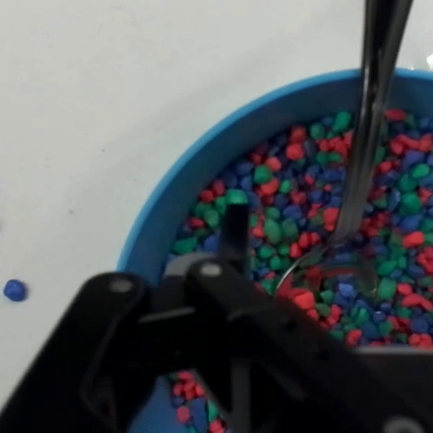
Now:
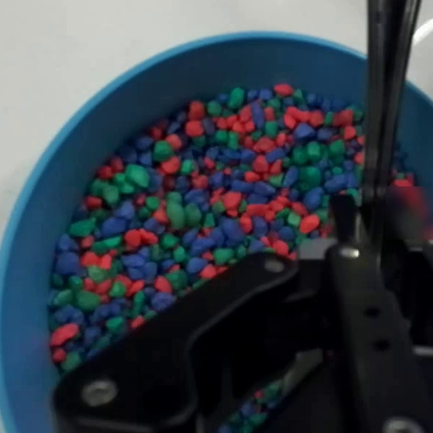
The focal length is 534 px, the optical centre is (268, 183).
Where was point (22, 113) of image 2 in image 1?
[170, 134]
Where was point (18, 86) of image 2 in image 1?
[169, 108]
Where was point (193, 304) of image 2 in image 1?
on the gripper
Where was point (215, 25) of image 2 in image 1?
hidden
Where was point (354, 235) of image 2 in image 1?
moved
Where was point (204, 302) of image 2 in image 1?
on the gripper
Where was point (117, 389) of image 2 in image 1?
on the gripper
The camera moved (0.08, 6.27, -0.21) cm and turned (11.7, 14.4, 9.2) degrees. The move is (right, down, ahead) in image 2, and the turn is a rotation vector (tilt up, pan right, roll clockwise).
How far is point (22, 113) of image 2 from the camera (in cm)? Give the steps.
In image 1: (170, 134)
Lens distortion: small
Without the rotation = (170, 134) rotated by (-11.7, -14.4, -9.2) degrees = (22, 273)
Parallax in y = 273 - 113 = 160 px
Pixels from centre = 273 - 183 = 90 px
Depth = (focal length * move down - pixels from centre * move ahead) / parallax = (534 * 6.27 - 90 * (-0.21)) / 160 = (3348.18 - (-18.9)) / 160 = 3367.08 / 160 = 21.0 cm
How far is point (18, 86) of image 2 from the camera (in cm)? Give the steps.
In image 1: (169, 108)
Lens distortion: small
Without the rotation = (169, 108) rotated by (-11.7, -14.4, -9.2) degrees = (18, 246)
Parallax in y = 246 - 86 = 160 px
Pixels from centre = 246 - 183 = 63 px
Depth = (focal length * move down - pixels from centre * move ahead) / parallax = (534 * 6.27 - 63 * (-0.21)) / 160 = (3348.18 - (-13.23)) / 160 = 3361.41 / 160 = 21.0 cm
